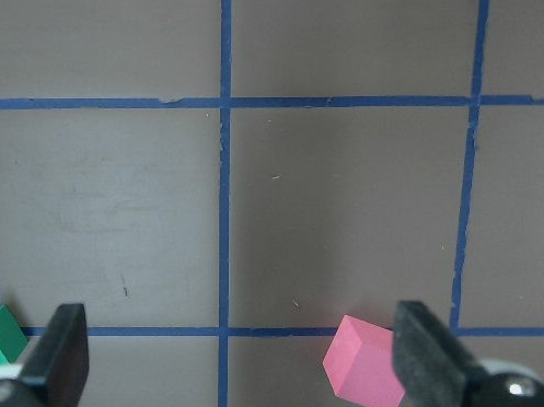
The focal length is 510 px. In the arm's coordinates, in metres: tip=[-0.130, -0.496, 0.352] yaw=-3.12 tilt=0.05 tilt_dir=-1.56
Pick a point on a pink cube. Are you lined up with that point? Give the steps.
Pink cube: at (358, 365)
Going straight down, the gripper lands at: (222, 171)
Gap right in the image ~ 0.122 m
Gap up in the image ~ -0.173 m
Image right, in the arm's axes = (cos(yaw), sin(yaw)) = (cos(-3.12), sin(-3.12)) = (-1.000, -0.022)
Image up, in the arm's axes = (-sin(yaw), cos(yaw)) = (0.022, -1.000)
Move = gap right * image right + gap up * image up = 0.122 * (-1.000, -0.022) + (-0.173) * (0.022, -1.000) = (-0.126, 0.170) m
Target = tip + move = (-0.130, -0.496) + (-0.126, 0.170) = (-0.256, -0.326) m
Distance to move = sqrt((-0.126)**2 + 0.170**2) = 0.212 m
Lined up (within 0.02 m)? 0.212 >= 0.02, so no
